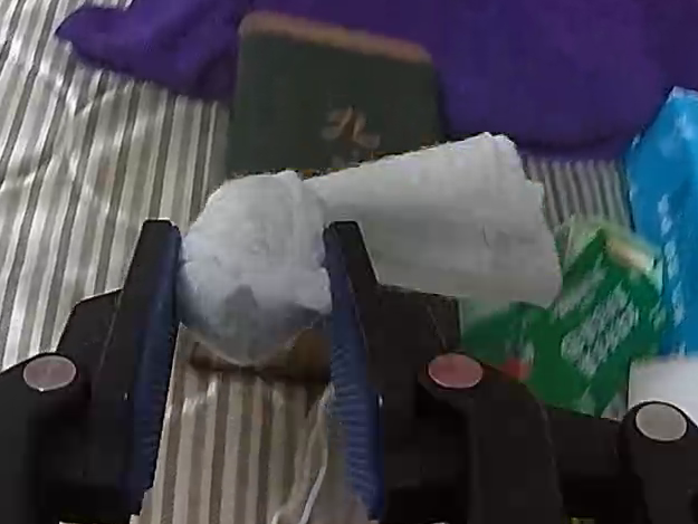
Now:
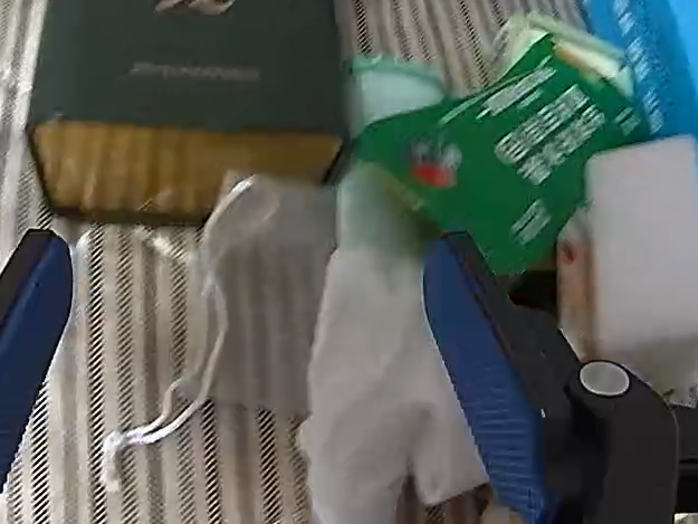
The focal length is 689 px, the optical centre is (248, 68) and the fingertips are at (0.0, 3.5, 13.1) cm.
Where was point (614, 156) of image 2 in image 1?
[649, 362]
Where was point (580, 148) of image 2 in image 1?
[620, 345]
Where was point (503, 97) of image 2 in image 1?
[567, 301]
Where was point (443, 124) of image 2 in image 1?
[524, 325]
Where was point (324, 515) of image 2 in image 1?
out of view
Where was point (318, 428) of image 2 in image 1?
out of view
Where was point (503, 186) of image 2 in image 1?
[564, 379]
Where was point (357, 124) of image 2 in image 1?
[461, 325]
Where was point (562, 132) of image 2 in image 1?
[608, 330]
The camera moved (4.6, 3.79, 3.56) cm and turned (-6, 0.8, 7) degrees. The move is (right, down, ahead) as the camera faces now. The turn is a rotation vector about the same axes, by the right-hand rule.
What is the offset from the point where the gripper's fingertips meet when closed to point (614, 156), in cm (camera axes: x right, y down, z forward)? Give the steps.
In image 1: (649, 362)
Lens distortion: too large to triangulate
Depth ≈ 14.7 cm
Right of the camera ≈ 8.8 cm
Down from the camera ≈ 2.1 cm
Offset = (right, down, depth) − fingertips = (8.8, 2.1, 14.7) − (0.0, 3.5, 13.1) = (8.8, -1.4, 1.6) cm
Would closing now pinch that exact spot? no
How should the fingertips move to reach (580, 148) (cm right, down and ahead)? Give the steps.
In image 1: (620, 345)
Lens distortion: too large to triangulate
Depth ≈ 19.2 cm
Right of the camera ≈ 10.1 cm
Down from the camera ≈ 2.4 cm
Offset = (right, down, depth) − fingertips = (10.1, 2.4, 19.2) − (0.0, 3.5, 13.1) = (10.1, -1.1, 6.1) cm
Would closing now pinch that exact spot? no
